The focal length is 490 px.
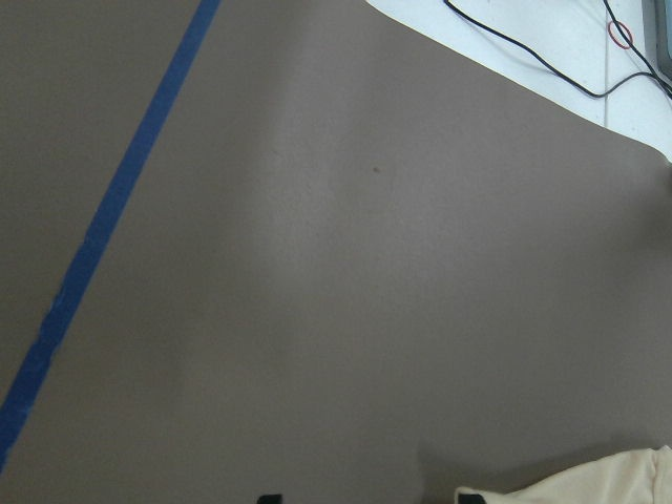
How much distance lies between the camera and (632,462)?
27.7cm

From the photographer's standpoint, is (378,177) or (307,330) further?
(378,177)

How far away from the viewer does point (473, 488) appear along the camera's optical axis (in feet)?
0.813

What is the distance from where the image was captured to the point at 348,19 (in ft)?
1.027

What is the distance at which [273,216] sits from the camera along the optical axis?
253mm

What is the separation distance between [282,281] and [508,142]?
19.2 cm

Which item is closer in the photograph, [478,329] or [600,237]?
[478,329]

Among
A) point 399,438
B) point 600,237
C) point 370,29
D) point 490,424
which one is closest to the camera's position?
point 399,438

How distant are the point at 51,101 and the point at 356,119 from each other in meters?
0.159

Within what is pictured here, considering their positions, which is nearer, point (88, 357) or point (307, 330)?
point (88, 357)

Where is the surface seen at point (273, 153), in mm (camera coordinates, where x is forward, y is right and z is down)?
(264, -34, -55)

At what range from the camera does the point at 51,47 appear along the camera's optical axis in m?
0.237

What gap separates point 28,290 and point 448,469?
8.33 inches

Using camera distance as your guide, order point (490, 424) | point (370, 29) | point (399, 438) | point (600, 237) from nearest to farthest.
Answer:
point (399, 438) → point (490, 424) → point (370, 29) → point (600, 237)

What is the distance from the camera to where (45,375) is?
195mm

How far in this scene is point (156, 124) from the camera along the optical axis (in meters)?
0.245

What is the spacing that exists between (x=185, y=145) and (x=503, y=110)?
0.219 m

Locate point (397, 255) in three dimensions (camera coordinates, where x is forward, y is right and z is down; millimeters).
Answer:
(274, 34, 0)

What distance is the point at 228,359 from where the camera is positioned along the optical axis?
223 mm

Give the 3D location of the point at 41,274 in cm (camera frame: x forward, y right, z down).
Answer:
(20.6, -12.5, 0.8)

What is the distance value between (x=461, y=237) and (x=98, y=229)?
0.646ft

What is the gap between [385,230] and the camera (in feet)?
0.905

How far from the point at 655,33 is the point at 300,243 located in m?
0.662
